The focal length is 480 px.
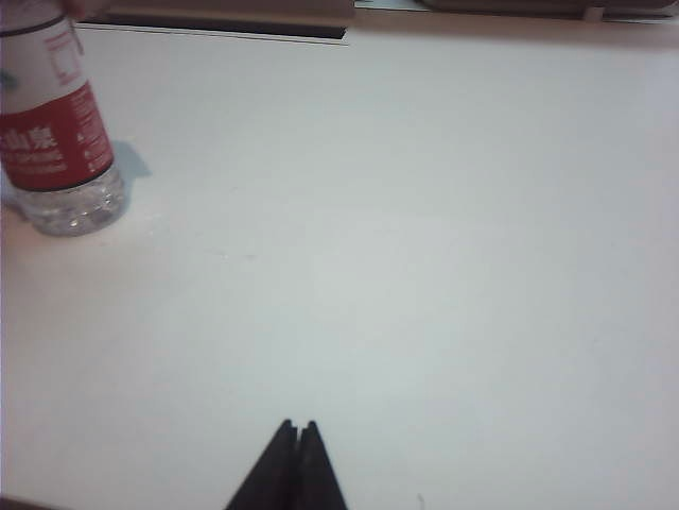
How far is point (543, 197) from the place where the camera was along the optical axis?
35.2cm

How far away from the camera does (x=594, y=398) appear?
0.228m

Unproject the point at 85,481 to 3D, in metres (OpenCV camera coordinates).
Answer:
(-0.107, 0.094, 0.199)

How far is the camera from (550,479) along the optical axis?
200 mm

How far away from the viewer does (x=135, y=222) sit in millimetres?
331

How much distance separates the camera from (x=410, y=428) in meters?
0.216

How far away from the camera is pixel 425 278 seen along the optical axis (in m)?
0.288

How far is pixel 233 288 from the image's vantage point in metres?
0.282

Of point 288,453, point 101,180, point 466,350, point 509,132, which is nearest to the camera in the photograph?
point 288,453

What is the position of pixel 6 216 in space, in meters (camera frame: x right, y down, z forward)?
(-0.235, -0.026, 0.336)

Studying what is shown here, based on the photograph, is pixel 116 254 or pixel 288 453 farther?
pixel 116 254

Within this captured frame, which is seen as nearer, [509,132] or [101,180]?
[101,180]

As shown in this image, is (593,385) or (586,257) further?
(586,257)

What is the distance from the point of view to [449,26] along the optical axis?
0.653m

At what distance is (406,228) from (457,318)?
8.1 centimetres

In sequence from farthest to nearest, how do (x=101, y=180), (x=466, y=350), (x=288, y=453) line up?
(x=101, y=180) > (x=466, y=350) > (x=288, y=453)

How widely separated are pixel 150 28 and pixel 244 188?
16.84 inches

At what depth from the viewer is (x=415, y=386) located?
233 mm

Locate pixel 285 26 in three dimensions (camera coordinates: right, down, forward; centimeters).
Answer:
(-8.1, -30.9, 65.9)

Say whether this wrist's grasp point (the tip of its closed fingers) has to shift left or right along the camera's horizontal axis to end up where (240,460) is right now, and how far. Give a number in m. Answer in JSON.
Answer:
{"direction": "left", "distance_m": 0.036}

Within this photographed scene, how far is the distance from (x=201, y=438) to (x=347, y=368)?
74 millimetres

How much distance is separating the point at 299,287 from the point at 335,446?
0.327ft

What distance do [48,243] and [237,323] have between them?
0.489ft

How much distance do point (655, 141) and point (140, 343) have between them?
42.9cm

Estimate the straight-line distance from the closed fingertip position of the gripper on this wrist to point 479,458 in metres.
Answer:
0.138

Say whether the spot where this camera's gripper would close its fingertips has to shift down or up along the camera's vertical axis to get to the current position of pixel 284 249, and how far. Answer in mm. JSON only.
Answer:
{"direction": "up", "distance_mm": 40}

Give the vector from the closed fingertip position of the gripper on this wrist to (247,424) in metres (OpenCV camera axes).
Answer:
(-0.035, 0.040, 0.123)
